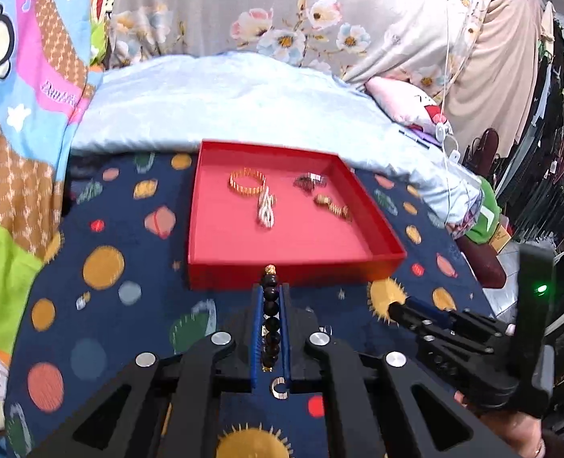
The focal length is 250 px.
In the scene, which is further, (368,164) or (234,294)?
(368,164)

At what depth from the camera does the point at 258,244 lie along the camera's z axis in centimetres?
29.6

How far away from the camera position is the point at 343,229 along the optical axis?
356 mm

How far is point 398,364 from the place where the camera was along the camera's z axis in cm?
6.0

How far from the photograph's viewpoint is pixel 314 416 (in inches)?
6.71

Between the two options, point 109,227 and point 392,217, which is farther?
point 392,217

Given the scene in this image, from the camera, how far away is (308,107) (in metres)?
0.673

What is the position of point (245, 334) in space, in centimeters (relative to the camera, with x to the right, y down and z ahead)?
(-1.2, 3.6, 7.9)

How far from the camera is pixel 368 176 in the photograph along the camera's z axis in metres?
0.492

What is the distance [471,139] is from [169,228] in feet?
4.931

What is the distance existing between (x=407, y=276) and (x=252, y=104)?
0.518 m

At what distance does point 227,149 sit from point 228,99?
0.271 metres

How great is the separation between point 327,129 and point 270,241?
0.391 m

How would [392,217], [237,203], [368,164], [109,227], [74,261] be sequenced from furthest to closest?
[368,164], [392,217], [237,203], [109,227], [74,261]

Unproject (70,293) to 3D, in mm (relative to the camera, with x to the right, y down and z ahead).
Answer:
(-221, 69, 182)

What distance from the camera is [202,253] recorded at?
0.867 ft

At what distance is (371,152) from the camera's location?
0.536m

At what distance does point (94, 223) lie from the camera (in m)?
0.253

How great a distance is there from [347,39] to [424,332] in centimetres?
123.1

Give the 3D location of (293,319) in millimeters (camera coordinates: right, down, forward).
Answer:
(4, 34, 88)

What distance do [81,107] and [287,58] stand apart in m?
0.944

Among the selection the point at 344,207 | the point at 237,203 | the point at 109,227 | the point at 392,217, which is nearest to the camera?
the point at 109,227

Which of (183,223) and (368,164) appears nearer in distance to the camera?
(183,223)
